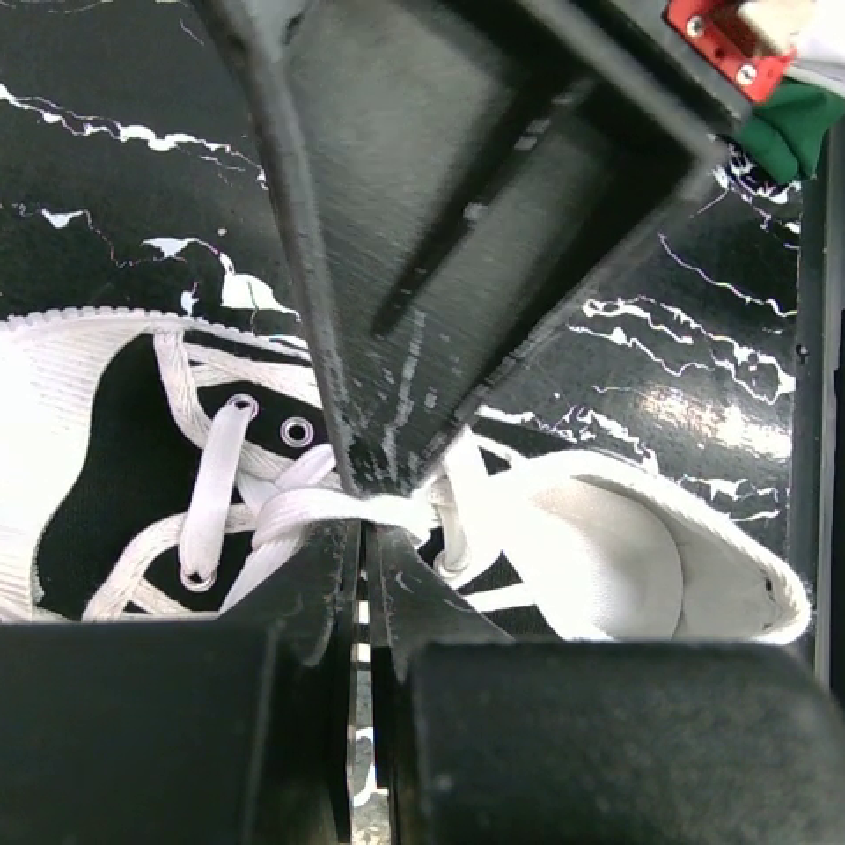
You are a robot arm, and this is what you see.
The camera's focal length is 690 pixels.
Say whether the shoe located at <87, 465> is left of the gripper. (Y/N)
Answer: Y
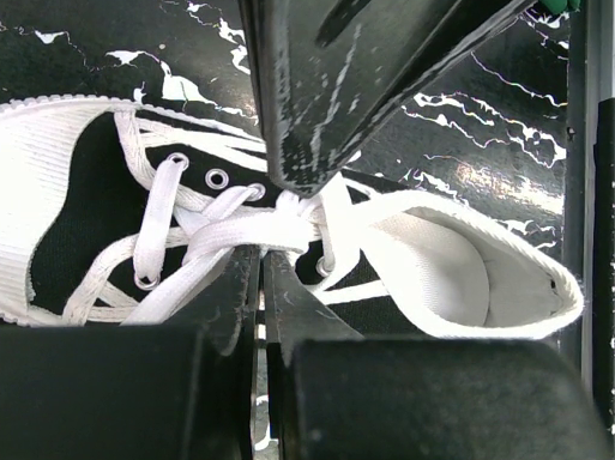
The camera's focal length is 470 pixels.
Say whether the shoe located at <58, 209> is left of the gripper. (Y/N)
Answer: Y
